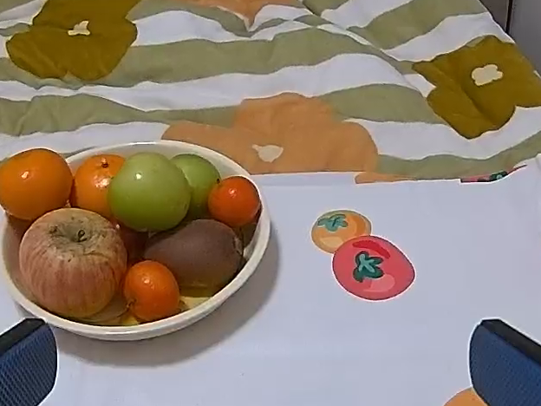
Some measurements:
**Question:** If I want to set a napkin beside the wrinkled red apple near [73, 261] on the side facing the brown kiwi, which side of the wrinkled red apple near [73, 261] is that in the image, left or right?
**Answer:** Right

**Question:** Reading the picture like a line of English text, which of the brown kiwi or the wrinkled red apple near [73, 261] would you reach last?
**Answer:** The brown kiwi

